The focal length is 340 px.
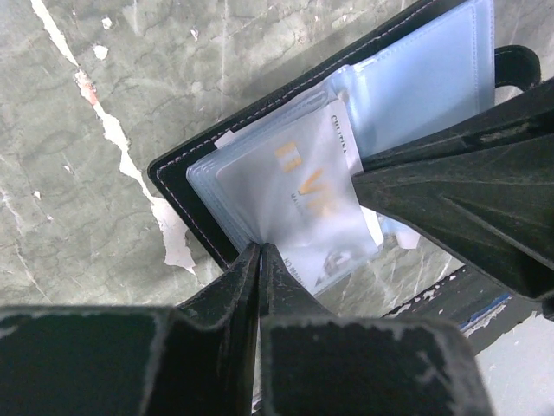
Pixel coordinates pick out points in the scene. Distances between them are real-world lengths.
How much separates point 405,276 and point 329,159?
0.12m

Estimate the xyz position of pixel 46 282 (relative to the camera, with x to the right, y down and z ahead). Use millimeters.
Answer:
(-88, 28, 128)

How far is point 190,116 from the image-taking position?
4.91 inches

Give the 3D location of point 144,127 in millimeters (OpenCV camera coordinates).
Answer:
(-47, -29, 120)

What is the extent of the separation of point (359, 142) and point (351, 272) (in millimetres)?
83

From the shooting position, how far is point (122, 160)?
0.12 meters

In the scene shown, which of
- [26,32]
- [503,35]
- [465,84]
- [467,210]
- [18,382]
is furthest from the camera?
[503,35]

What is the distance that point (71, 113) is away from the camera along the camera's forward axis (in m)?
0.11

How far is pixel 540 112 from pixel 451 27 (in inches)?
2.14

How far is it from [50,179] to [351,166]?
113mm

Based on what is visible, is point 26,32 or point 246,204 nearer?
point 26,32

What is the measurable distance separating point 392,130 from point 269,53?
2.37 inches

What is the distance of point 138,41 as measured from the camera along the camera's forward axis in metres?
0.11

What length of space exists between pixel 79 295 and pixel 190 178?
6.7cm

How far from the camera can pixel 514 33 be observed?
0.567 feet

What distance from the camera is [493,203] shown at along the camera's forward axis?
0.11 metres

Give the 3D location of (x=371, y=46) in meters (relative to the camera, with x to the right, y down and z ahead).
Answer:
(0.038, -0.066, 0.135)

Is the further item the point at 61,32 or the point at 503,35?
the point at 503,35

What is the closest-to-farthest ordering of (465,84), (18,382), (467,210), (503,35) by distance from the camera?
(18,382), (467,210), (465,84), (503,35)

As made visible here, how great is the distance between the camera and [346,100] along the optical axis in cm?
13.2

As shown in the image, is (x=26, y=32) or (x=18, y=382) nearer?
(x=18, y=382)

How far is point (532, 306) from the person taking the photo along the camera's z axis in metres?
0.30

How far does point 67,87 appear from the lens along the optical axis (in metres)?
0.11
